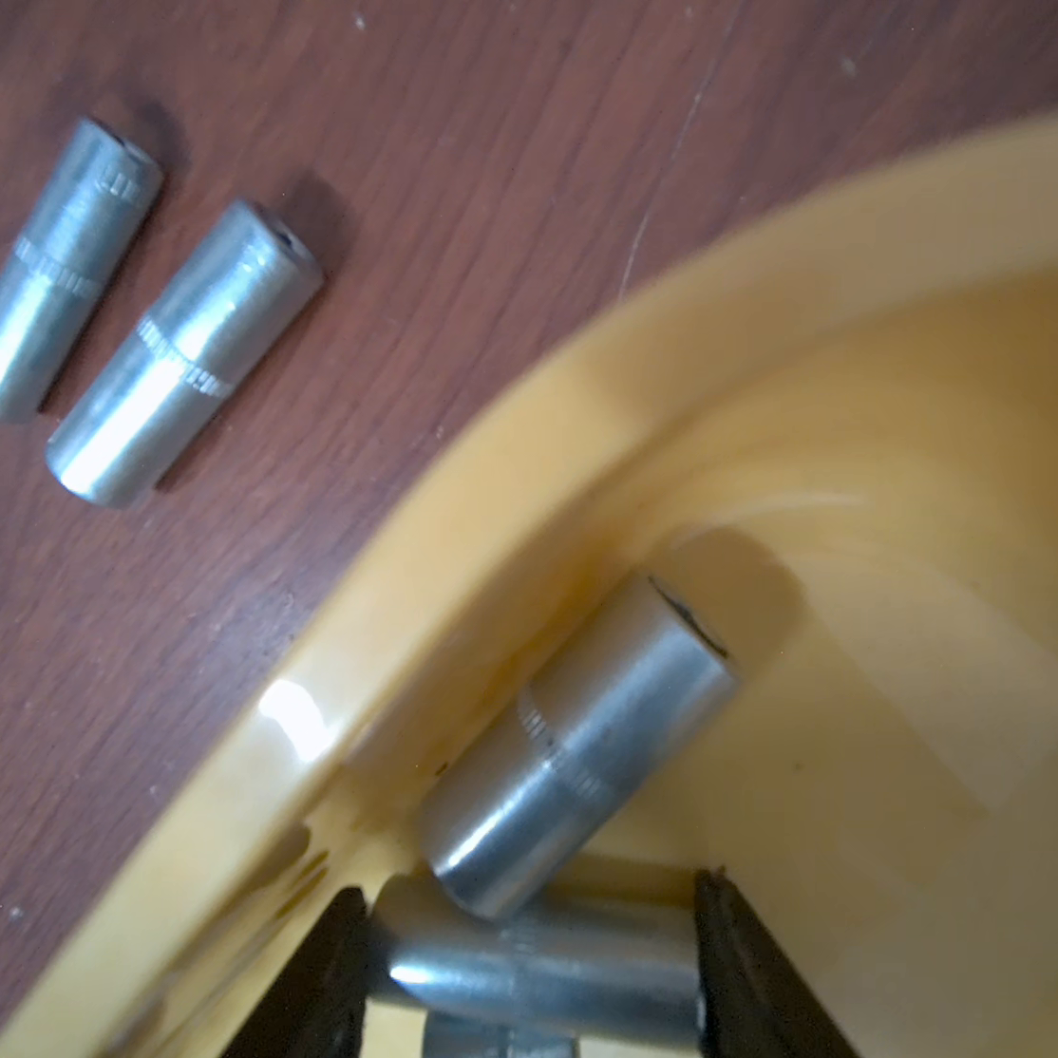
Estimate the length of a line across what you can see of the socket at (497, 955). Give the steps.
Actual size ≈ 4.5 cm
Edges: (377, 940), (698, 981)
Size in pixels = √((698 − 377)² + (981 − 940)²) = 324 px
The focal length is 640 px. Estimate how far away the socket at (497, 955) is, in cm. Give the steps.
Distance = focal length × actual size ÷ size in pixels = 640 × 4.5 ÷ 324 = 8.9 cm
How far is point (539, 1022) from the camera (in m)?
0.089
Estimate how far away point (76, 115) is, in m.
0.099
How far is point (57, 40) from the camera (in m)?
0.098
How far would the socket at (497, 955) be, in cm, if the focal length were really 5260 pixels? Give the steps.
Distance = focal length × actual size ÷ size in pixels = 5260 × 4.5 ÷ 324 = 73.1 cm
